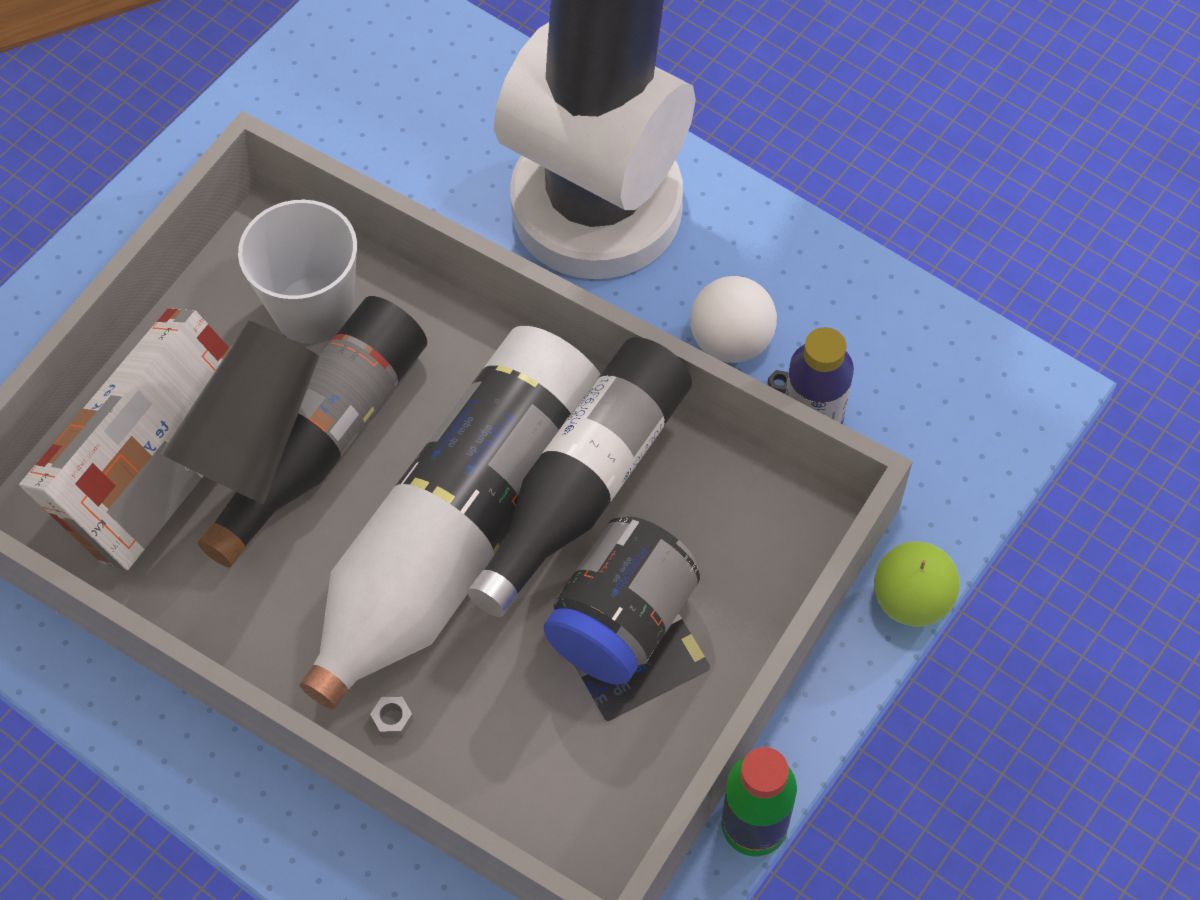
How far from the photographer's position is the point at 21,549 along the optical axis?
140.4 centimetres

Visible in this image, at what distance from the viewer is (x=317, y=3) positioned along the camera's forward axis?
5.674 ft

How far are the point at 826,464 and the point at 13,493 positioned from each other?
2.009 feet

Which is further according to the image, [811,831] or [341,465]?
[811,831]

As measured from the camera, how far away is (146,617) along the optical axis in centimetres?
145.7

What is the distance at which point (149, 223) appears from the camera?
1.533 m

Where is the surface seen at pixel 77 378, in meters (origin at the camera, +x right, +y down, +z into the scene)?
(-0.402, -0.055, 1.532)

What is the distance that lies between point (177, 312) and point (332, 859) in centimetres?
42.0

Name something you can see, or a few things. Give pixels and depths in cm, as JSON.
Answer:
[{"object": "bottle", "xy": [822, 373], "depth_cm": 144.6}, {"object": "jar", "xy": [622, 599], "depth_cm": 137.5}]

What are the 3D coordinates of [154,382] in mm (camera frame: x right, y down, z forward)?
(-324, -49, 1450)

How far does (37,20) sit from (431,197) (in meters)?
1.106

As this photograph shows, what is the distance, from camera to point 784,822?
1.323 metres

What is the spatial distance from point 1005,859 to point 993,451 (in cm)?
64.9

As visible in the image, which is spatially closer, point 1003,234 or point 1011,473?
point 1011,473

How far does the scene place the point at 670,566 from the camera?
1394 millimetres

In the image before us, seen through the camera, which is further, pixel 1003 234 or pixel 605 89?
pixel 1003 234

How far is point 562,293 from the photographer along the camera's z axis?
1.499 m

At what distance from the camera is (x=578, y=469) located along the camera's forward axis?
4.578 ft
